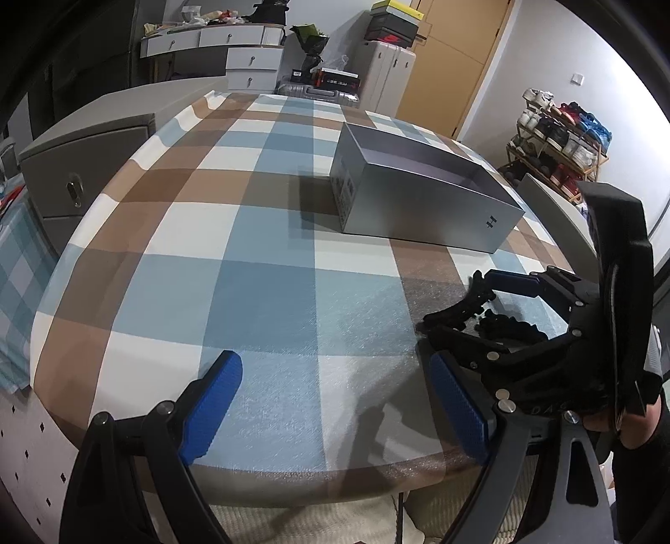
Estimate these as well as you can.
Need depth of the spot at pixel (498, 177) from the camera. 19.1 inches
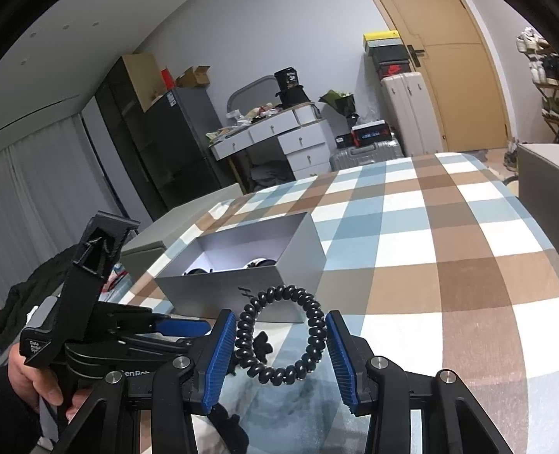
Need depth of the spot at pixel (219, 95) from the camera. 85.0 inches
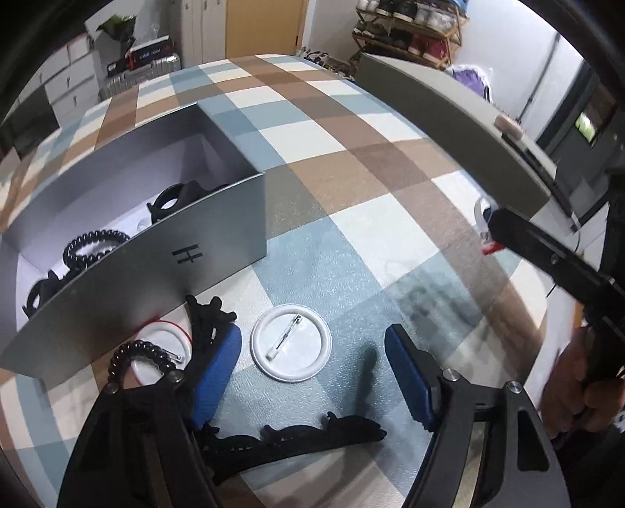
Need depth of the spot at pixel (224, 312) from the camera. 4.7 inches
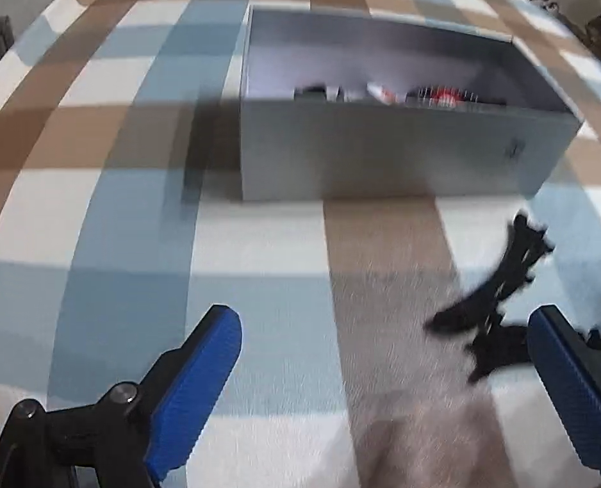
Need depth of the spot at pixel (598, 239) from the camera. 7.9 inches
